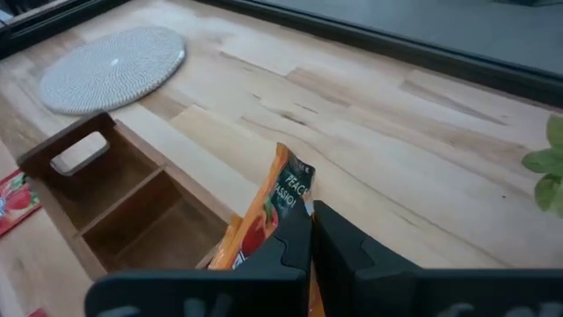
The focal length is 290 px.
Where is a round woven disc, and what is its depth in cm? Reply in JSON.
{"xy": [116, 69], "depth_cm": 37.9}
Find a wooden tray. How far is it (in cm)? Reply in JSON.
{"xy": [137, 217], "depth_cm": 20.3}
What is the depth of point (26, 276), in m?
0.213
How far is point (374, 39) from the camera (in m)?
0.338
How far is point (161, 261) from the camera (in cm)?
20.1
